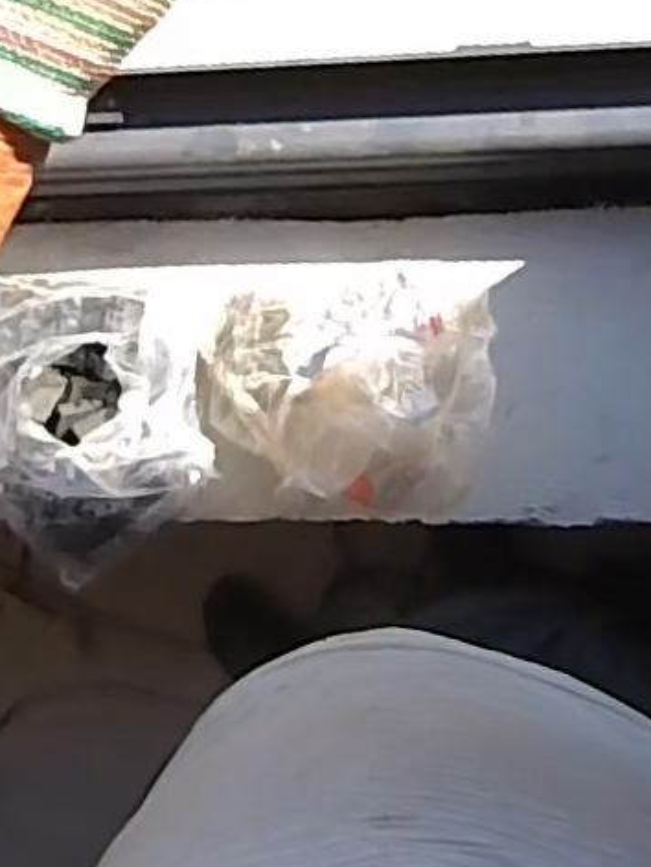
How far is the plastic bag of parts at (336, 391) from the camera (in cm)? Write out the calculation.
Edges: (200, 388), (497, 388)
Physical size ≈ 18.1 cm
Size in the image = 497 - 200 = 297 px
Focal length ≈ 1050 px
Depth = focal length * physical size / size in the image = 1050 * 18.1 / 297 = 64.0 cm
